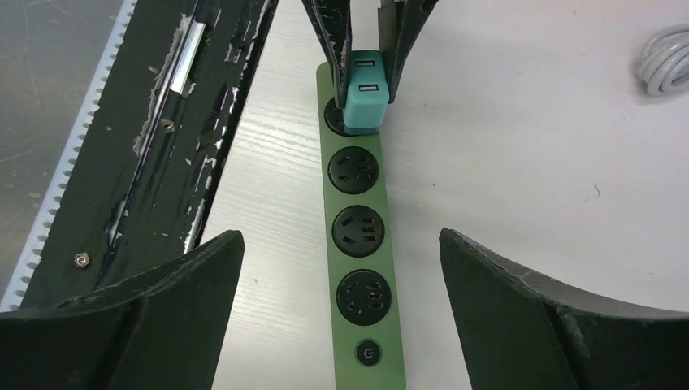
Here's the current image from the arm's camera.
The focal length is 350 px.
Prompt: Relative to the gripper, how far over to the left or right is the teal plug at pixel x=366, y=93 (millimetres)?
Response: 16mm right

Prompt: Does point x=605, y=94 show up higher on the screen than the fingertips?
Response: yes

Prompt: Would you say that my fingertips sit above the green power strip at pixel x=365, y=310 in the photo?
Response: yes

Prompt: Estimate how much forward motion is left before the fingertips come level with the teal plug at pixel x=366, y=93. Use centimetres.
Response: approximately 10.6cm

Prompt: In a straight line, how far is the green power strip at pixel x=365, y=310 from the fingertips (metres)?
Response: approximately 0.105m

